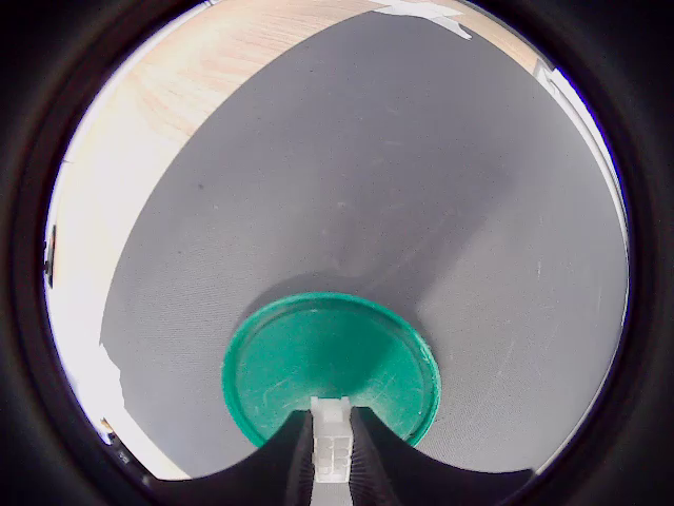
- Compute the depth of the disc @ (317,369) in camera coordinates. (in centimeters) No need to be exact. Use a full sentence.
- The camera sees the disc @ (317,369) at a depth of 10 cm.
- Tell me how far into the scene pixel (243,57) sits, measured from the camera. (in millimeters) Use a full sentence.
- Pixel (243,57) is at a depth of 117 mm.
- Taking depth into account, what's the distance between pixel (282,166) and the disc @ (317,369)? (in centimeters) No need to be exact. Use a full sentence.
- As the crow flies, pixel (282,166) to the disc @ (317,369) is 8 cm.
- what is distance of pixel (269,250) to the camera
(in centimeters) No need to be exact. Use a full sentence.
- Measured from the camera, pixel (269,250) is 11 cm away.
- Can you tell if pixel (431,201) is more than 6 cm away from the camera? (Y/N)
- Y
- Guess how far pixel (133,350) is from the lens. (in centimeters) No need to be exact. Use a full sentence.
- The estimated depth of pixel (133,350) from the camera is 12 cm.
